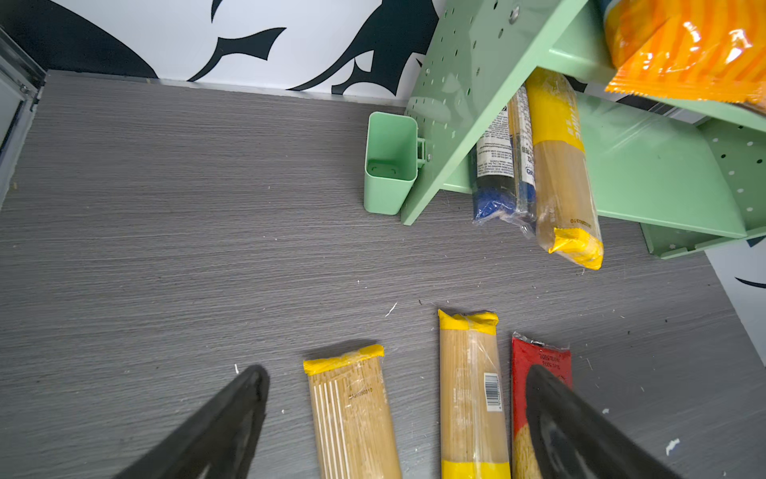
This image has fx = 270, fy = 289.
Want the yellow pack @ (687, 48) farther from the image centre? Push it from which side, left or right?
left
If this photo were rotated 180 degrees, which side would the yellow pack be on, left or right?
left
